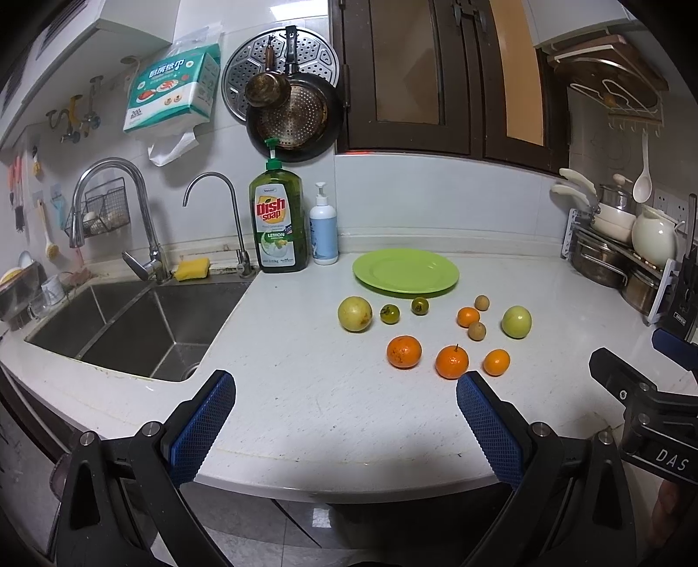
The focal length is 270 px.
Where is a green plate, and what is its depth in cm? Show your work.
Location: (406, 273)
Endpoints: (352, 265), (459, 278)
Size in pixels = √((459 - 352)² + (278 - 265)²) = 108 px
Actual size ≈ 21.9 cm
Distance = focal length · actual size / size in pixels = 270 · 21.9 / 108 = 54.8 cm
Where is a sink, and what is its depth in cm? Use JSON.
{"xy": [131, 323], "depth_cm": 51.2}
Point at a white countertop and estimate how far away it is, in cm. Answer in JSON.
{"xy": [306, 393], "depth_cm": 28.9}
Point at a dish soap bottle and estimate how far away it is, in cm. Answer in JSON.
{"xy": [279, 227], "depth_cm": 53.0}
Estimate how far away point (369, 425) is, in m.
0.25
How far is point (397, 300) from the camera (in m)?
0.46
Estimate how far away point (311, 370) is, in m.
0.32
